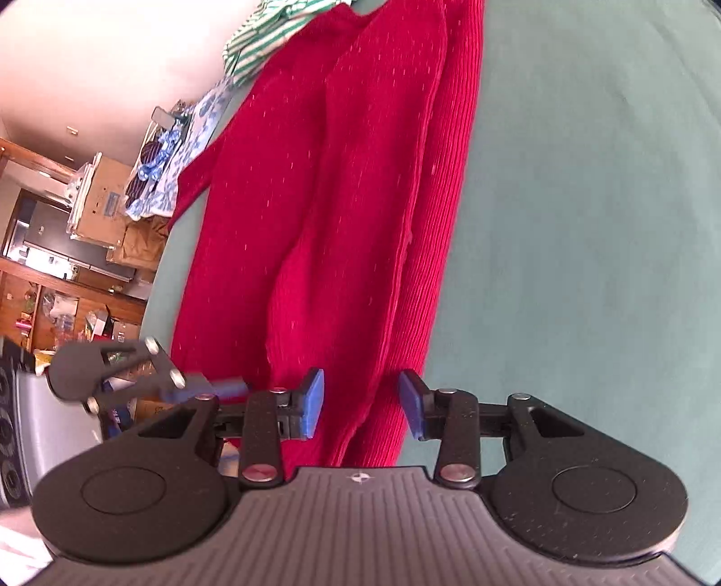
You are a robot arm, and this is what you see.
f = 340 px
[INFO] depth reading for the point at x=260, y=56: 44.7cm
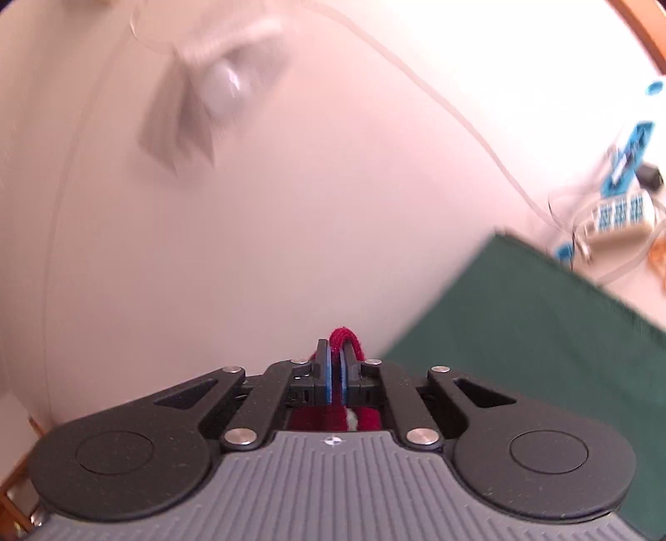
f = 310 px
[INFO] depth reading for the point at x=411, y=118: 60.1cm
